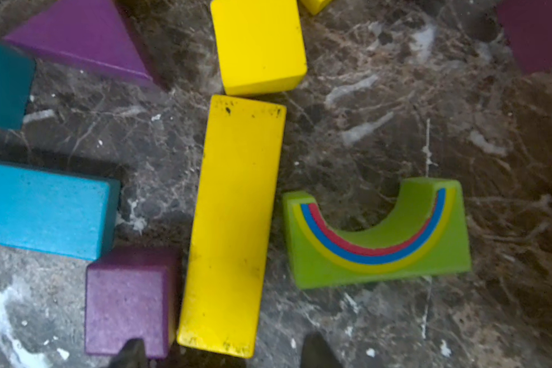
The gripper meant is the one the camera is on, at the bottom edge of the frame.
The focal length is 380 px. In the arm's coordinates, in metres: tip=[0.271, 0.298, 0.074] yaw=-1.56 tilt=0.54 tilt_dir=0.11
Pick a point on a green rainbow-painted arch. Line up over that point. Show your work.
Green rainbow-painted arch: pixel (377, 240)
Where the gripper would land: (232, 295)
Offset right in the image ~ 0.052 m
Offset up in the image ~ 0.021 m
Image right, in the arm's axes = (cos(yaw), sin(yaw)) = (cos(-1.56), sin(-1.56)) = (0.011, -1.000)
Image up, in the arm's axes = (-sin(yaw), cos(yaw)) = (1.000, 0.011)
Move = offset right * image right + offset up * image up = 0.052 * (0.011, -1.000) + 0.021 * (1.000, 0.011) = (0.022, -0.052) m
New position = tip + move = (0.271, 0.298) + (0.022, -0.052) = (0.293, 0.246) m
Distance to move = sqrt(0.022**2 + (-0.052)**2) = 0.056 m
Lined up before the move (within 0.02 m)? 0.056 >= 0.02, so no
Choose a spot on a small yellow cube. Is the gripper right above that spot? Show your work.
Small yellow cube: pixel (257, 40)
Where the gripper would land: (232, 295)
Offset right in the image ~ 0.009 m
Offset up in the image ~ 0.086 m
Image right, in the arm's axes = (cos(yaw), sin(yaw)) = (cos(-1.56), sin(-1.56)) = (0.011, -1.000)
Image up, in the arm's axes = (-sin(yaw), cos(yaw)) = (1.000, 0.011)
Move = offset right * image right + offset up * image up = 0.009 * (0.011, -1.000) + 0.086 * (1.000, 0.011) = (0.086, -0.008) m
New position = tip + move = (0.271, 0.298) + (0.086, -0.008) = (0.357, 0.290) m
Distance to move = sqrt(0.086**2 + (-0.008)**2) = 0.086 m
Lined up (within 0.02 m)? 0.086 >= 0.02, so no
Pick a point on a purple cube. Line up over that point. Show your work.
Purple cube: pixel (129, 301)
Where the gripper would land: (232, 295)
Offset right in the image ~ -0.035 m
Offset up in the image ~ 0.001 m
Image right, in the arm's axes = (cos(yaw), sin(yaw)) = (cos(-1.56), sin(-1.56)) = (0.011, -1.000)
Image up, in the arm's axes = (-sin(yaw), cos(yaw)) = (1.000, 0.011)
Move = offset right * image right + offset up * image up = -0.035 * (0.011, -1.000) + 0.001 * (1.000, 0.011) = (0.001, 0.035) m
New position = tip + move = (0.271, 0.298) + (0.001, 0.035) = (0.272, 0.333) m
Distance to move = sqrt(0.001**2 + 0.035**2) = 0.035 m
Lined up before the move (within 0.02 m)? 0.035 >= 0.02, so no
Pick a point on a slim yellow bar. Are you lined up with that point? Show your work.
Slim yellow bar: pixel (230, 223)
Where the gripper would land: (232, 295)
Offset right in the image ~ -0.001 m
Offset up in the image ~ 0.025 m
Image right, in the arm's axes = (cos(yaw), sin(yaw)) = (cos(-1.56), sin(-1.56)) = (0.011, -1.000)
Image up, in the arm's axes = (-sin(yaw), cos(yaw)) = (1.000, 0.011)
Move = offset right * image right + offset up * image up = -0.001 * (0.011, -1.000) + 0.025 * (1.000, 0.011) = (0.025, 0.001) m
New position = tip + move = (0.271, 0.298) + (0.025, 0.001) = (0.296, 0.299) m
Distance to move = sqrt(0.025**2 + 0.001**2) = 0.025 m
Lined up (within 0.02 m)? 0.025 >= 0.02, so no
